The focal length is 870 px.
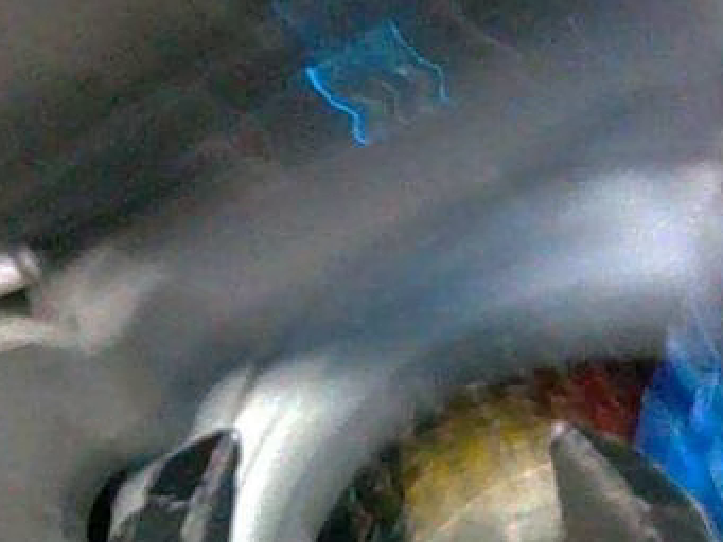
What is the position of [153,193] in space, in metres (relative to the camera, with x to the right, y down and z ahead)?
(-0.077, -0.028, 0.316)

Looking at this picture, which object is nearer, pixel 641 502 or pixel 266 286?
pixel 641 502

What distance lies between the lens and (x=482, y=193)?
366 millimetres

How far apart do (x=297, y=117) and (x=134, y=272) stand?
8.4 cm

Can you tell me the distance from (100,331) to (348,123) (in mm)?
121

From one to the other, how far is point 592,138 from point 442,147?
67mm

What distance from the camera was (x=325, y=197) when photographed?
13.17 inches

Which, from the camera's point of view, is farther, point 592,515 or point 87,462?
point 87,462

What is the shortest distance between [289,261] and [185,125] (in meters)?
0.07

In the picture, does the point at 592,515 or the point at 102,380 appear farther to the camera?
the point at 102,380

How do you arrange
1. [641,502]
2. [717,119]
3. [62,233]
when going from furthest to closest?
1. [717,119]
2. [62,233]
3. [641,502]

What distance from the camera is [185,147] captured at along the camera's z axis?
31.6cm

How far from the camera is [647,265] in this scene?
0.42m

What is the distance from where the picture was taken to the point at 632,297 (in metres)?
0.45

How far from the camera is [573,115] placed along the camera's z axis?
356 millimetres

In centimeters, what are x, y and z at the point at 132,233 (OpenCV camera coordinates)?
(-8.5, -1.4, 31.8)

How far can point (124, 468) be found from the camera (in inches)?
13.08

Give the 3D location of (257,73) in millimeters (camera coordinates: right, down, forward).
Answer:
(-38, -71, 317)

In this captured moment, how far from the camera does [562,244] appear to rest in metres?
0.42

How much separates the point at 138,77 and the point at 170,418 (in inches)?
5.30

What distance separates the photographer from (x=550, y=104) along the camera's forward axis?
1.147 feet

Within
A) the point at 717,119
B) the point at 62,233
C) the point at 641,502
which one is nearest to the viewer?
the point at 641,502

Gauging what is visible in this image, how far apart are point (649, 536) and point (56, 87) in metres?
0.26
